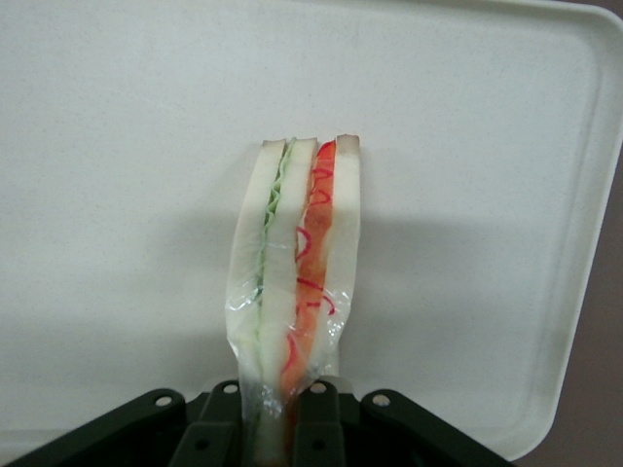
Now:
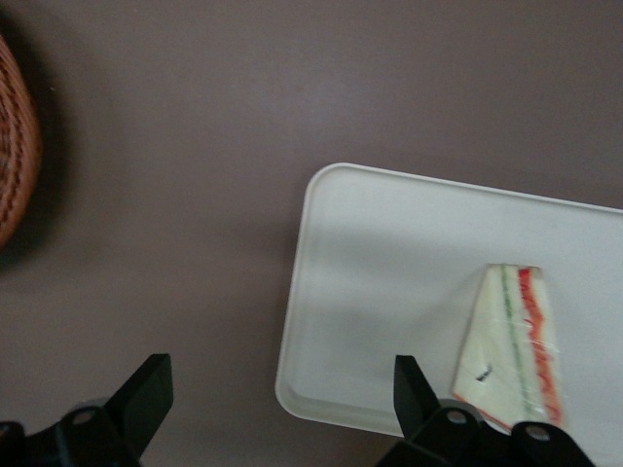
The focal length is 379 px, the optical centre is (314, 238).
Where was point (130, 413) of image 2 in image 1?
on the gripper
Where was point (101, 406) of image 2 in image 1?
on the gripper
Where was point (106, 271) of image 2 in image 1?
out of view
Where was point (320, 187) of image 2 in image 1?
out of view
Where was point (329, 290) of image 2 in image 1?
out of view
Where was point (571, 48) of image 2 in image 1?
out of view
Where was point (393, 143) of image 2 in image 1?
out of view
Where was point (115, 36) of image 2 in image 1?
out of view
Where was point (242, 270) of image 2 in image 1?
out of view
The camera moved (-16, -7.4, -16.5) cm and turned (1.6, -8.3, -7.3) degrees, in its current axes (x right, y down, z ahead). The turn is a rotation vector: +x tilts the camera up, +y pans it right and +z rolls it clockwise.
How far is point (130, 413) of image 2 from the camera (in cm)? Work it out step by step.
In image 1: it moves with the camera, so can't triangulate
Estimated depth ≈ 11.5 cm
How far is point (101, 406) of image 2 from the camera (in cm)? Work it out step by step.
In image 1: it moves with the camera, so can't triangulate
Estimated depth ≈ 11.2 cm
